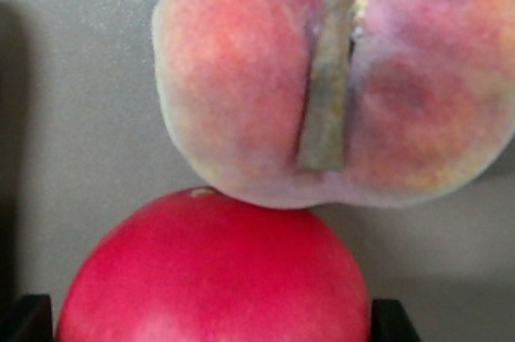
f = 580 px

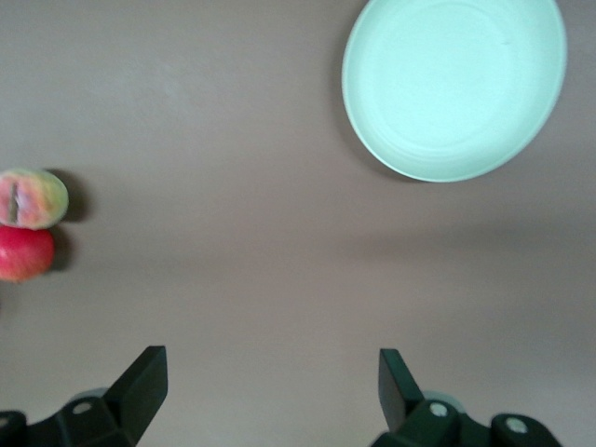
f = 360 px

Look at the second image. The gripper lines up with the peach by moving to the left.
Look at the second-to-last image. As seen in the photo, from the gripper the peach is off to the right.
